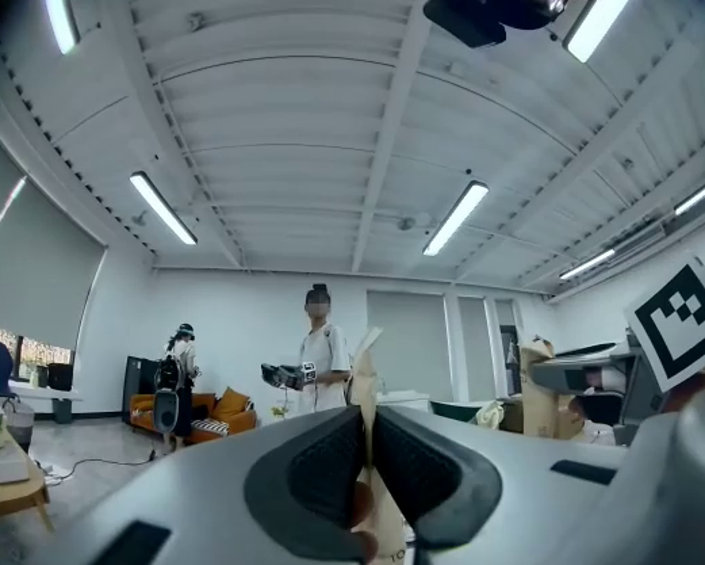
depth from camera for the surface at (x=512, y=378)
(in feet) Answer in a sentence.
I'd say 10.2 ft.
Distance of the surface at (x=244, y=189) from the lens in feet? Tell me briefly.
Roughly 6.6 ft.
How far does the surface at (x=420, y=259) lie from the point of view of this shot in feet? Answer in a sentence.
That's 10.5 ft.
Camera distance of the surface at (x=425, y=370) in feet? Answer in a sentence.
I'd estimate 10.0 ft.
